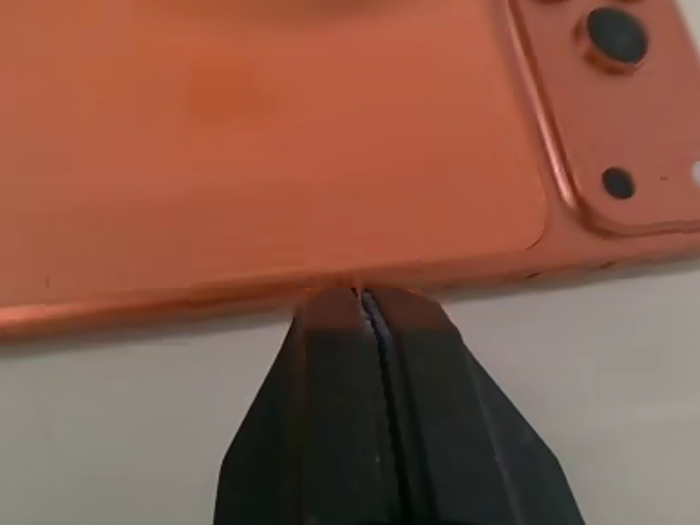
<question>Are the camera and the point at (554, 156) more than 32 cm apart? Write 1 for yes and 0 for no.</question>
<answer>0</answer>
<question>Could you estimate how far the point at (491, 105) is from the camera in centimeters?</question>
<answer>13.1</answer>
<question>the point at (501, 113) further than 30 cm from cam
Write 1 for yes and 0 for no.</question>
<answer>0</answer>
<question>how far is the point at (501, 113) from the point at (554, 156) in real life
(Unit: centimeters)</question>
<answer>1.2</answer>
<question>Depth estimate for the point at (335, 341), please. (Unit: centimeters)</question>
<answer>7.5</answer>
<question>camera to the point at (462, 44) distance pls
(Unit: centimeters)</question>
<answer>13.4</answer>
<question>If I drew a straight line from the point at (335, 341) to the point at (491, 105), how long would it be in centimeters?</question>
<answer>7.3</answer>
